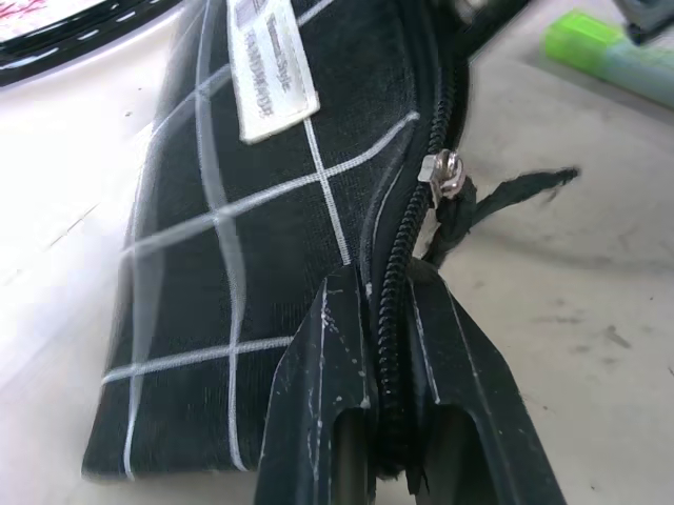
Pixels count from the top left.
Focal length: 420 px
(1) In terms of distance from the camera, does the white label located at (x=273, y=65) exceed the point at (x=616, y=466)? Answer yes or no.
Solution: Yes
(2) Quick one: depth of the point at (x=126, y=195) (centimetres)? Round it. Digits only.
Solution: 20
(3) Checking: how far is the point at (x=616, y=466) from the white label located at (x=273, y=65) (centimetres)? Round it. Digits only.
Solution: 16
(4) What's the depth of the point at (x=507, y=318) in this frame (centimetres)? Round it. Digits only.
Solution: 14
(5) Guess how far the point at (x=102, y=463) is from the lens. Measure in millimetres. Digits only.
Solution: 126
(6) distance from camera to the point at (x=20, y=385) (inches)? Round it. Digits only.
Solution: 6
